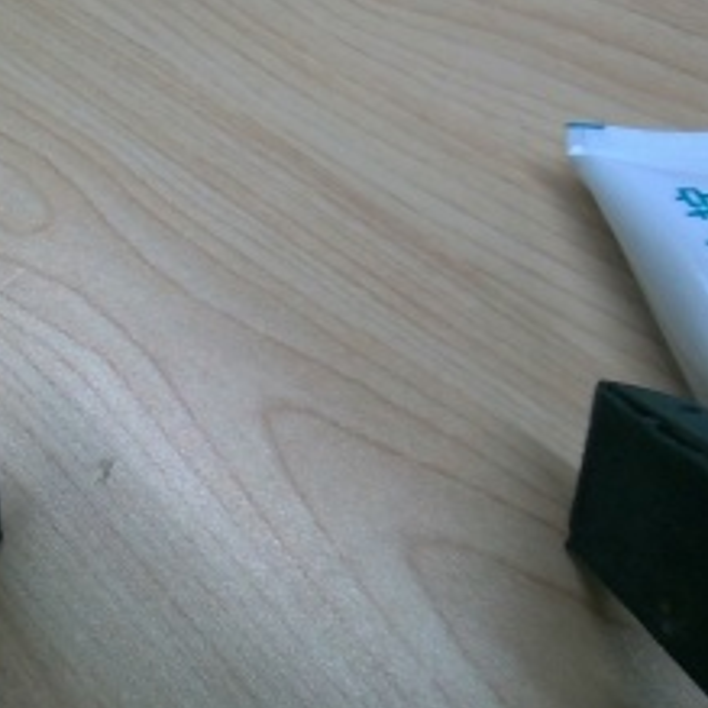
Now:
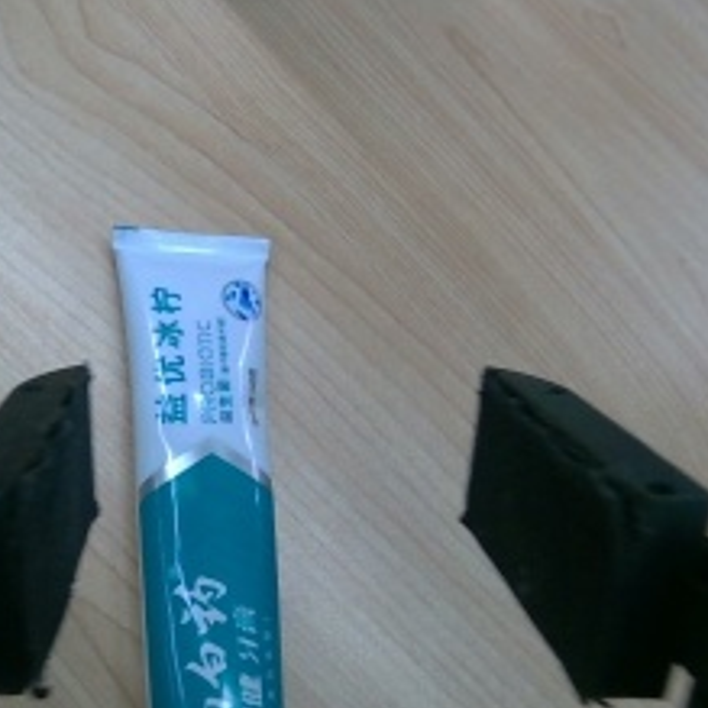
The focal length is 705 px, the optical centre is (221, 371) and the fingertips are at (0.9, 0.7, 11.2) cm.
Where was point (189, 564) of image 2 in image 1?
out of view
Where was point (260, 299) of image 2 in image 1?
out of view
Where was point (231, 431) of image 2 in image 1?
out of view
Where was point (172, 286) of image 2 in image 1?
[703, 185]
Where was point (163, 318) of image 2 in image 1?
out of view
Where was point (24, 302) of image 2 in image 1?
[438, 251]
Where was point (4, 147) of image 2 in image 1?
[362, 70]
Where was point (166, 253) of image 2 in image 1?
[662, 154]
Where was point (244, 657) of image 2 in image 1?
out of view
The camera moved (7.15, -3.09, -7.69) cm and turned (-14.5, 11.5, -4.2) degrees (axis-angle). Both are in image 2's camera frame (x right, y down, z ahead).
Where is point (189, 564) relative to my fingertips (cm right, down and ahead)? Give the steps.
Same point in image 1: out of view, so can't triangulate
Depth by eye ≈ 16.8 cm
Right of the camera = (x - centre x) * depth / focal length = (189 - 221) * 16.8 / 705 = -0.8 cm
Down from the camera = (y - centre y) * depth / focal length = (564 - 371) * 16.8 / 705 = 4.6 cm
From the fingertips = (right, down, depth) - fingertips = (-0.8, 4.6, 16.8) - (0.9, 0.7, 11.2) = (-1.7, 3.9, 5.6) cm
Between the fingers? no
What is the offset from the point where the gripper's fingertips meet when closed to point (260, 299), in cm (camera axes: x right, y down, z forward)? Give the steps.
Same point in image 1: out of view, so can't triangulate
Depth by eye ≈ 20.1 cm
Right of the camera = (x - centre x) * depth / focal length = (260 - 221) * 20.1 / 705 = 1.1 cm
Down from the camera = (y - centre y) * depth / focal length = (299 - 371) * 20.1 / 705 = -2.1 cm
From the fingertips = (right, down, depth) - fingertips = (1.1, -2.1, 20.1) - (0.9, 0.7, 11.2) = (0.2, -2.8, 8.9) cm
Between the fingers? no
